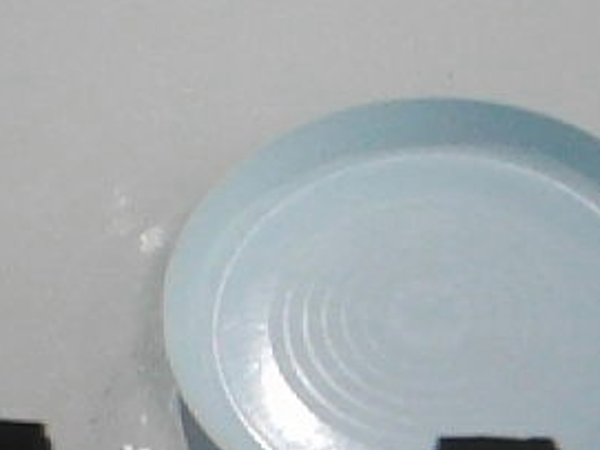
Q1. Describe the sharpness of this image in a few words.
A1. Slightly blurry and grainy

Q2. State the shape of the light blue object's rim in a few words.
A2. Round, like a circle

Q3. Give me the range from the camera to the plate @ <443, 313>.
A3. ~39.1 centimetres

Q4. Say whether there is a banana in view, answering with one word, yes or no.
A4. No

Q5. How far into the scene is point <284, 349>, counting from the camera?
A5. ~38.8 centimetres

